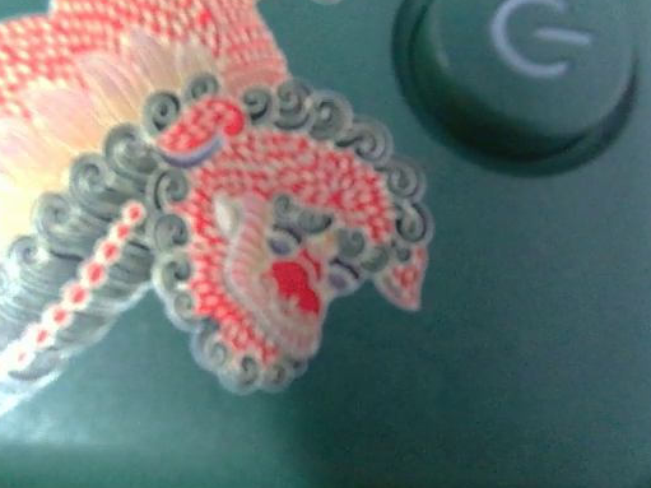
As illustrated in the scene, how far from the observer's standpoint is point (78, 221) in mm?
30

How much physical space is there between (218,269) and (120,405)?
0.41 inches

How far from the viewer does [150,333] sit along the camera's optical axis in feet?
0.100

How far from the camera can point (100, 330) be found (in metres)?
0.030

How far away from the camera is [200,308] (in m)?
0.031

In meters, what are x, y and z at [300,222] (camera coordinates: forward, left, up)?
(0.032, 0.002, 0.001)

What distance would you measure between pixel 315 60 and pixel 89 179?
0.054ft

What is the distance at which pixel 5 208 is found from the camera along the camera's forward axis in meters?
0.030

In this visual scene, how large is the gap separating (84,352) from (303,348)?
1.4cm

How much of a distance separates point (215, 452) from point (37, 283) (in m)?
0.015

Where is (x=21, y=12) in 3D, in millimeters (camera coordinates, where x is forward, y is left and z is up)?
(32, 20, 15)

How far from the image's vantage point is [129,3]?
1.28 inches

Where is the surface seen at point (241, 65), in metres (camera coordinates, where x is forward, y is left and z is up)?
(0.033, 0.006, 0.012)

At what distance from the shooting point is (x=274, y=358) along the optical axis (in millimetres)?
31

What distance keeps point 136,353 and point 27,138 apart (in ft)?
0.051

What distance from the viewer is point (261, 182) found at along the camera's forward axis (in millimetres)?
32

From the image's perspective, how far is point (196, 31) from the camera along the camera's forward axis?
0.033 metres
